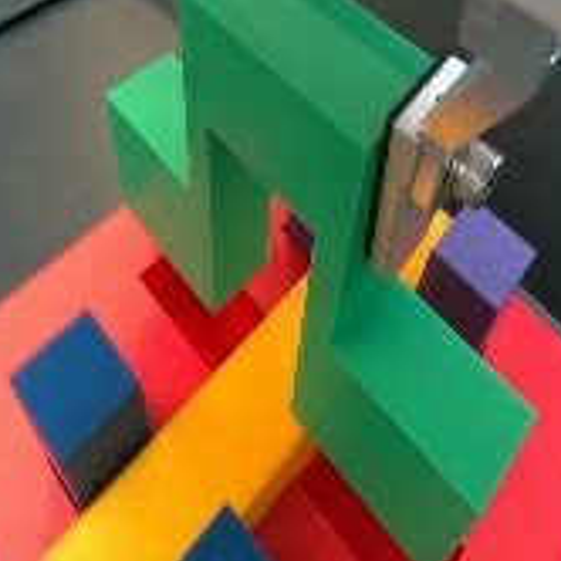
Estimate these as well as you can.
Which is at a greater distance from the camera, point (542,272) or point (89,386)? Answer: point (542,272)
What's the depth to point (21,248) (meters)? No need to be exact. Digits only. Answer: 0.32
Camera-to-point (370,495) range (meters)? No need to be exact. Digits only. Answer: 0.16
